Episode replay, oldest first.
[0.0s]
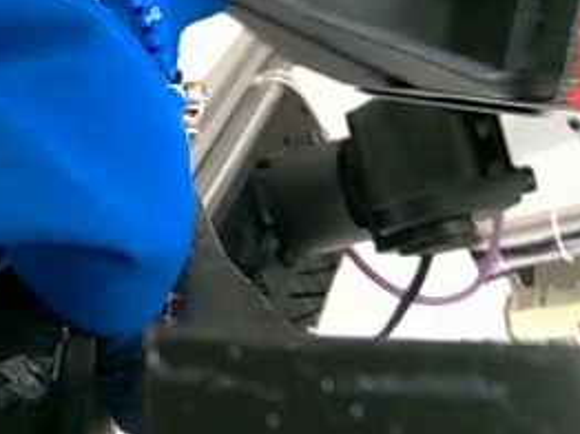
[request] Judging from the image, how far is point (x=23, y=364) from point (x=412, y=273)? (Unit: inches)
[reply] 25.1
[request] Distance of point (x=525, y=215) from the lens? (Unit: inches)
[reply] 32.1
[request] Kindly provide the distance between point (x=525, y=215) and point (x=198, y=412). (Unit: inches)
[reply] 31.9
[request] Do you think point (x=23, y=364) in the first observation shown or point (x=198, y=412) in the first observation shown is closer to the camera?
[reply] point (x=198, y=412) in the first observation shown
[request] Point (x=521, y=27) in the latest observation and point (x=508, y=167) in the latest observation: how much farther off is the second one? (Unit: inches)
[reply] 10.8
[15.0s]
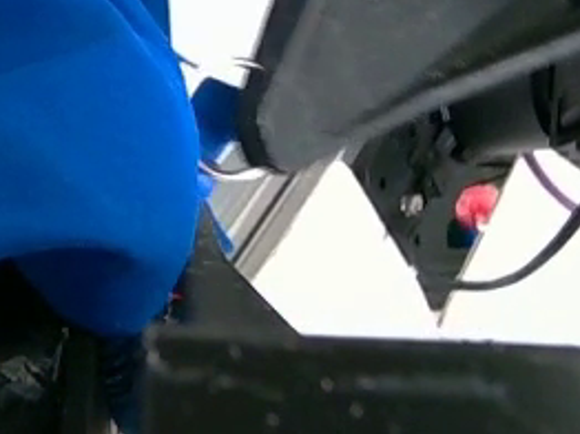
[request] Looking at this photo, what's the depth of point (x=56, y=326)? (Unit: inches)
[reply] 3.4
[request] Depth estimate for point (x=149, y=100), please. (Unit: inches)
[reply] 3.5
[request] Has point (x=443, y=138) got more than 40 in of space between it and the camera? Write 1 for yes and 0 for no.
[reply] 0
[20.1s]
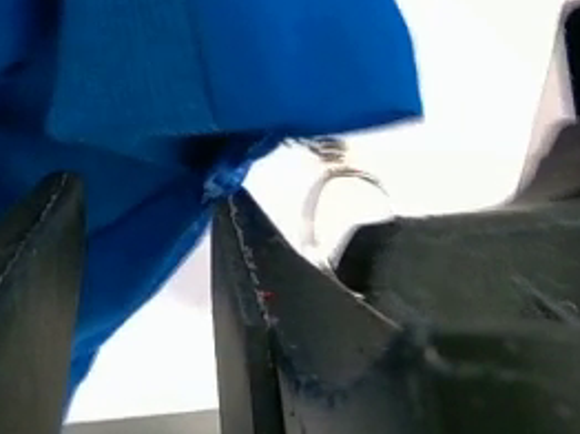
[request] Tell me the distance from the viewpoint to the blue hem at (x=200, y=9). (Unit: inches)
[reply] 4.4
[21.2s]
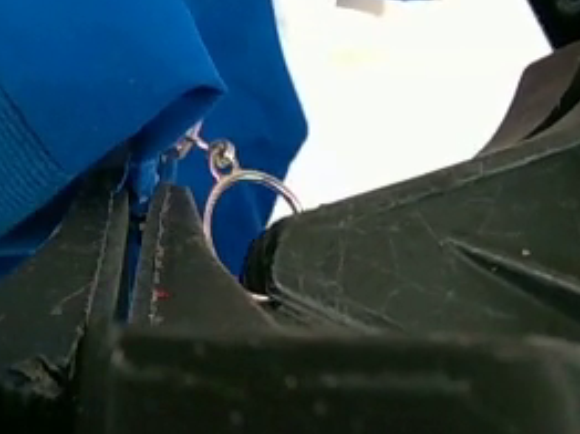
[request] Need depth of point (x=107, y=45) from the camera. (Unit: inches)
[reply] 5.0
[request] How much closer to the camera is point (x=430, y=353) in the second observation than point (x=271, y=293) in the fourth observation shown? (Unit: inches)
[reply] 3.8
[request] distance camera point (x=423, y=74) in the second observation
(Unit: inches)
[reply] 6.2
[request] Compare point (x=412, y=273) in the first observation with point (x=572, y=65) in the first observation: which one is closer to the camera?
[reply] point (x=572, y=65) in the first observation
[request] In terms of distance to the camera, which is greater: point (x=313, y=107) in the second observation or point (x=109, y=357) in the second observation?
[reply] point (x=313, y=107) in the second observation
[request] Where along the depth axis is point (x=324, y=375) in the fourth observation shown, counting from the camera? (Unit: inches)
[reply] 1.4
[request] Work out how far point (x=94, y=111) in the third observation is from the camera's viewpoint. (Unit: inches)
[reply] 4.7
